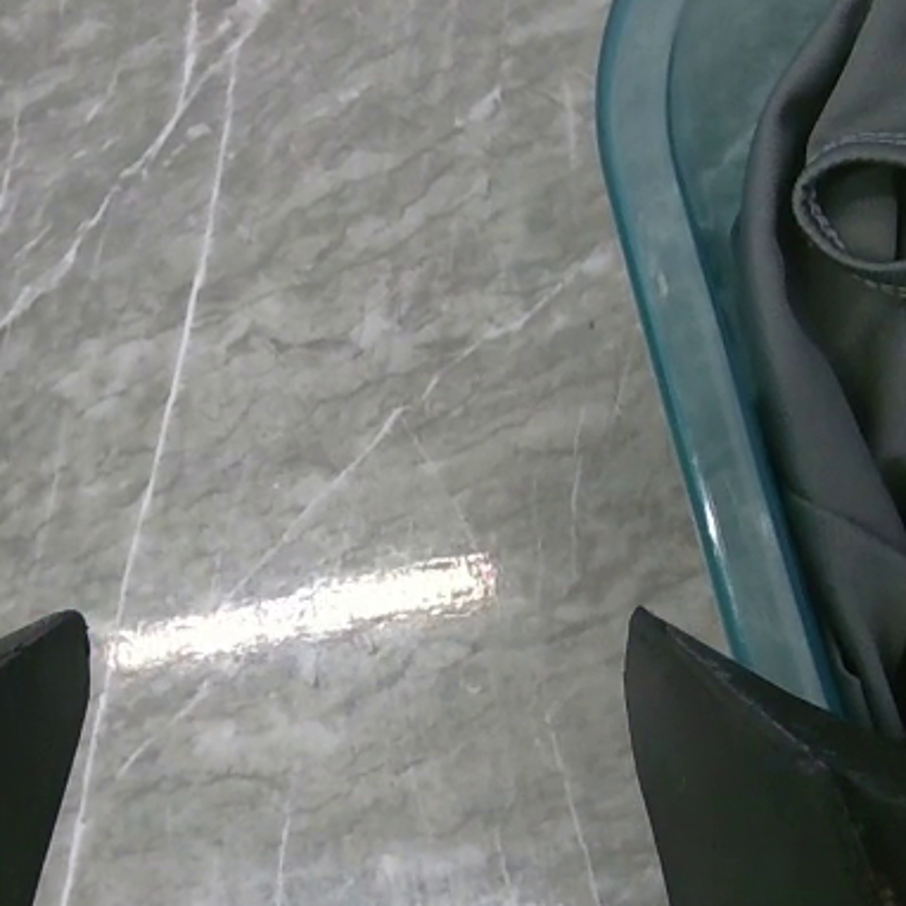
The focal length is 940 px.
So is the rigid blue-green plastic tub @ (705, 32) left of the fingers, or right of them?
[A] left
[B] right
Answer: B
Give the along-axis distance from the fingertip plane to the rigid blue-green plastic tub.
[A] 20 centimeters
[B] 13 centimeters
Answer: B
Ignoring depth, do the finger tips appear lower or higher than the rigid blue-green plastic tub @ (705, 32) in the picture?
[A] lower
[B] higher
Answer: A
